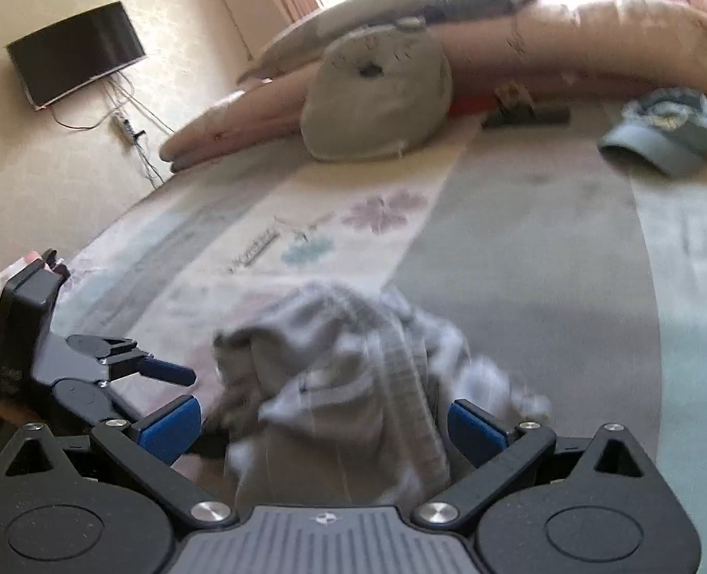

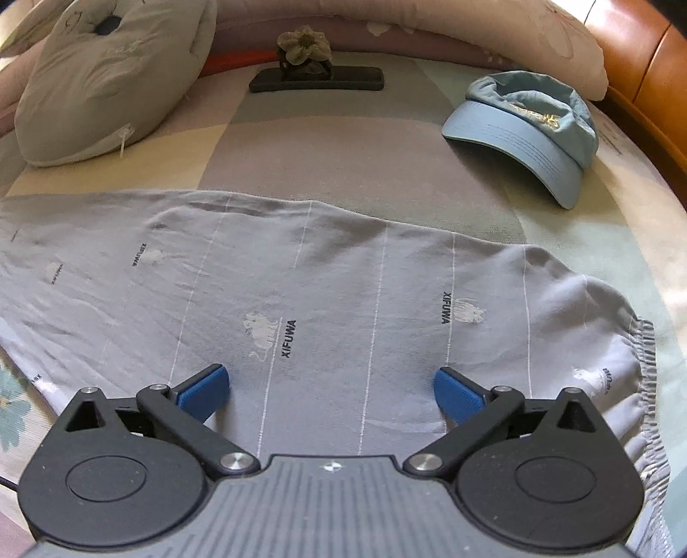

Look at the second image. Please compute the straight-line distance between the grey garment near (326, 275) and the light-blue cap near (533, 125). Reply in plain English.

The 3D distance between the grey garment near (326, 275) and the light-blue cap near (533, 125) comes to 0.253 m.

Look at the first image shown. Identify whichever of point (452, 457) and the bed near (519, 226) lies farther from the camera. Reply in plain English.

Looking at point (452, 457) and the bed near (519, 226), the one further back is the bed near (519, 226).

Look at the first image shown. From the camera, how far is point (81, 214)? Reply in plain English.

Point (81, 214) appears at a camera distance of 1.503 m.

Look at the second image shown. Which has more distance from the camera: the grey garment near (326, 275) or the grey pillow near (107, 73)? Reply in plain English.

Comparing the grey garment near (326, 275) and the grey pillow near (107, 73), the more distant object is the grey pillow.

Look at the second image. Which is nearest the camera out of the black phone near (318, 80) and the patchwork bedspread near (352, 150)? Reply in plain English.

Comparing the black phone near (318, 80) with the patchwork bedspread near (352, 150), the nearer to the camera is the patchwork bedspread.

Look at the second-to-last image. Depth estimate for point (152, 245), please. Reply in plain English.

The camera depth at point (152, 245) is 0.728 m.

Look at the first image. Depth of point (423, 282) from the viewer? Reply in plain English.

Along the camera's viewing axis, point (423, 282) is 0.342 m out.

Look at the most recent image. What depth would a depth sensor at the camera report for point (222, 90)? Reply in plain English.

Relative to the camera, point (222, 90) sits at a depth of 0.316 m.

